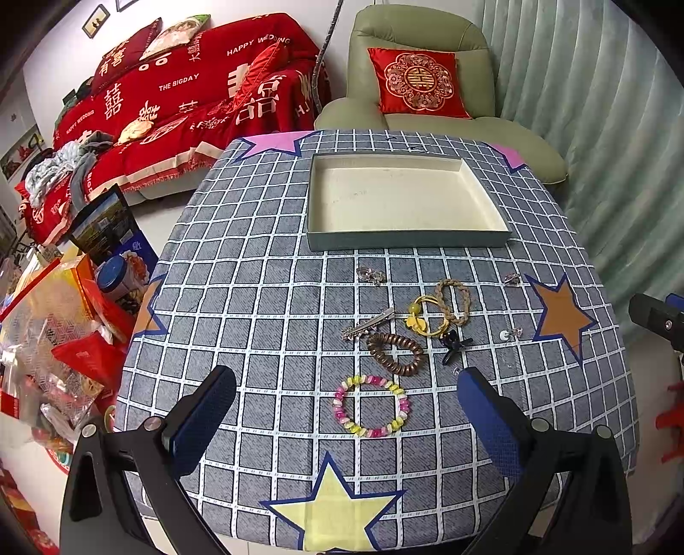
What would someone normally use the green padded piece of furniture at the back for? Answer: Sitting and relaxing.
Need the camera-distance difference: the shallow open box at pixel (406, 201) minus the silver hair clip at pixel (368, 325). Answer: ~12.6 centimetres.
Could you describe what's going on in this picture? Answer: Two dark robot gripper arms reach over a table covered with a checked, star-patterned cloth. An empty shallow box sits on the table, with a beaded bracelet, hair ties and other small accessories lying in front of it. Behind the table are a sofa draped in red fabric and a green armchair, with a cluttered pile of items off to the left.
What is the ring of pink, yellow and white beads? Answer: It's a colourful beaded bracelet.
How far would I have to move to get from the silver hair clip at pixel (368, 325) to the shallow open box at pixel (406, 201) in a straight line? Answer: ~23.5 centimetres.
